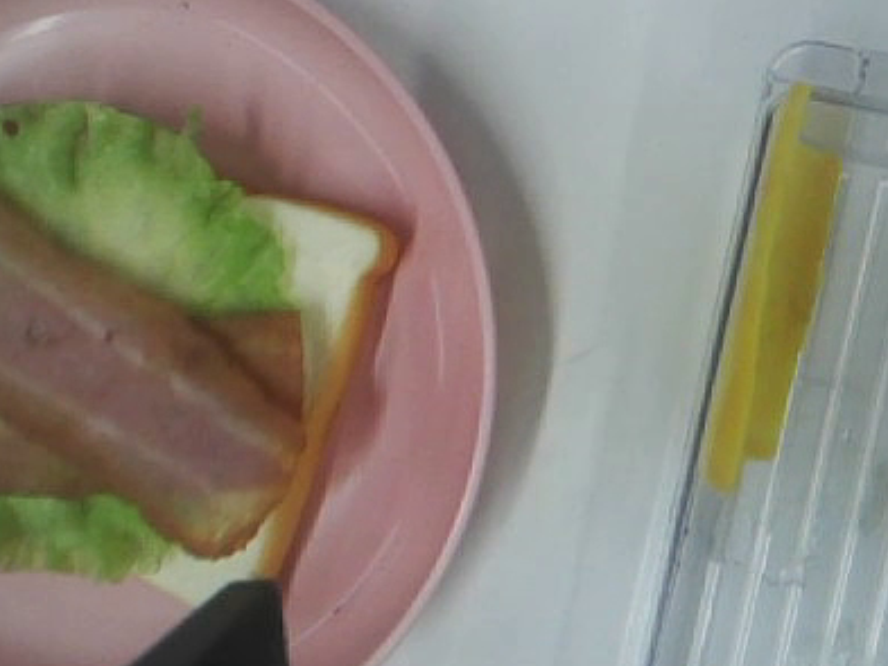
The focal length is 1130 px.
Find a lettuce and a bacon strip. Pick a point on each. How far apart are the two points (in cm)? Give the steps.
Lettuce: pixel (123, 188), depth ≈ 27.9 cm
Bacon strip: pixel (98, 369), depth ≈ 27.5 cm
Offset in the image plane ≈ 4.5 cm
Depth offset = 27.9 − 27.5 = 0.4 cm
Straight-line distance = √(offset in the image plane² + depth offset²) = √(4.5² + 0.4²) = 4.5 cm
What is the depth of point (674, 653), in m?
0.304
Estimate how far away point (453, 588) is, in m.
0.306
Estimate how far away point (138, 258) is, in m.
0.280
